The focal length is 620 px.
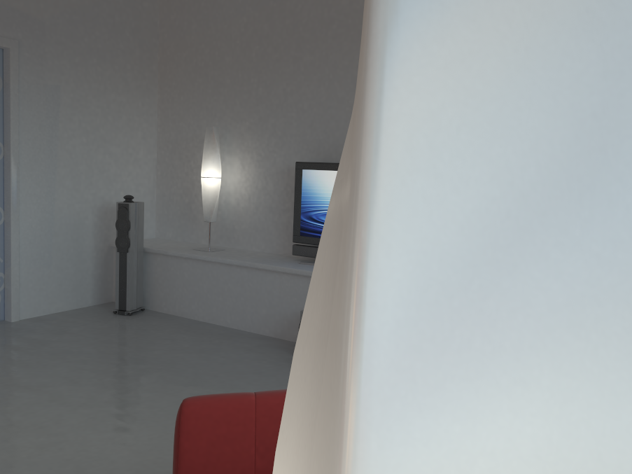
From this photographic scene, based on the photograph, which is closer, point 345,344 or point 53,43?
point 345,344

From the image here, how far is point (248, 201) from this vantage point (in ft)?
20.8

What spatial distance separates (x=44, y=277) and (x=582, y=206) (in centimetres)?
628

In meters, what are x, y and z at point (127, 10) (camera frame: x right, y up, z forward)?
(-1.99, 2.38, 6.45)

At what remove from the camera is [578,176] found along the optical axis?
0.29 m

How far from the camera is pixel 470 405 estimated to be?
0.28 m

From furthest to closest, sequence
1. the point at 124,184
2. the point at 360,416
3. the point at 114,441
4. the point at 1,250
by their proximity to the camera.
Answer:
the point at 124,184 > the point at 1,250 > the point at 114,441 > the point at 360,416

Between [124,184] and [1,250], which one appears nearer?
[1,250]

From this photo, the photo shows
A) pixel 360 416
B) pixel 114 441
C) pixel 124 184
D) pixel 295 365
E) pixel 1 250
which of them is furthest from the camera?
pixel 124 184

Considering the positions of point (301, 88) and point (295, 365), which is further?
point (301, 88)

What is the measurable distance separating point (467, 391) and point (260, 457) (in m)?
2.00

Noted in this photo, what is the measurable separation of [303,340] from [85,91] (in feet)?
20.7

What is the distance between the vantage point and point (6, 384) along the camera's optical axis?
4.12 metres

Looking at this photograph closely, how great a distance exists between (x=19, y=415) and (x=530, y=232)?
3.96 metres

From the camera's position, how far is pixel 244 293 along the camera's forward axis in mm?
5689

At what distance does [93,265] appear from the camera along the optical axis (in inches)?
252

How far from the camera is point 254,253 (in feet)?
20.1

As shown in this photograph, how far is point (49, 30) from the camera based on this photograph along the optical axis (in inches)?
225

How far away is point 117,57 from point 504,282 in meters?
6.76

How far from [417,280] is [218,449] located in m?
2.01

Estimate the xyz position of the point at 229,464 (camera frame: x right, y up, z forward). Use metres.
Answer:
(-0.30, -0.77, 2.12)

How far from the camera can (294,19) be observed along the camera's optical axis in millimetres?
5897

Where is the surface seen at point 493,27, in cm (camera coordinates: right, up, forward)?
(8, 10, 29)
